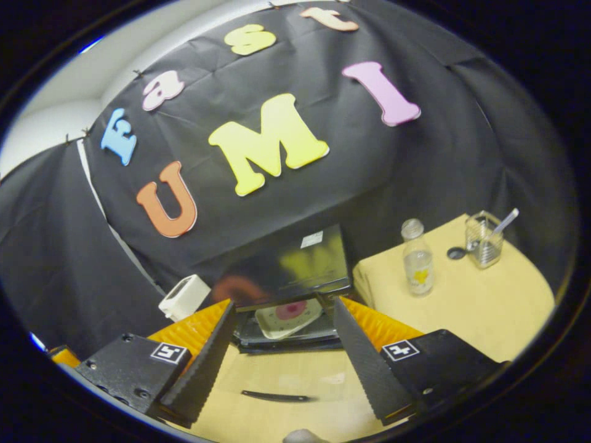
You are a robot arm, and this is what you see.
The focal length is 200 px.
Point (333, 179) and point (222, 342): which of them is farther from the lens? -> Point (333, 179).
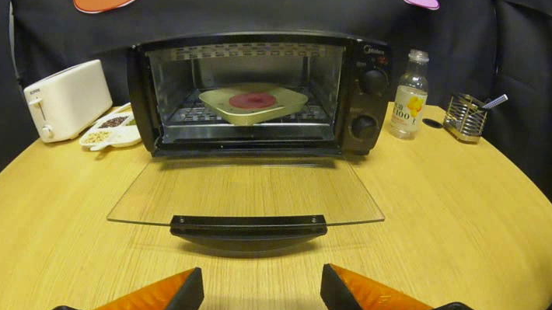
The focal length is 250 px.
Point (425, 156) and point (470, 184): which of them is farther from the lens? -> Point (425, 156).
